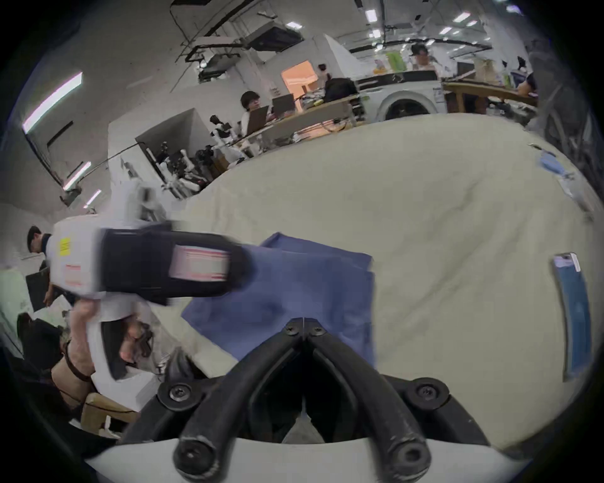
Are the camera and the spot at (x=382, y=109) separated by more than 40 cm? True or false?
True.

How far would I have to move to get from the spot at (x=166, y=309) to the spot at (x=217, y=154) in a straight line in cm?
504.0 cm.

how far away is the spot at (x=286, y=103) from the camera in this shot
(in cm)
129.5 cm.

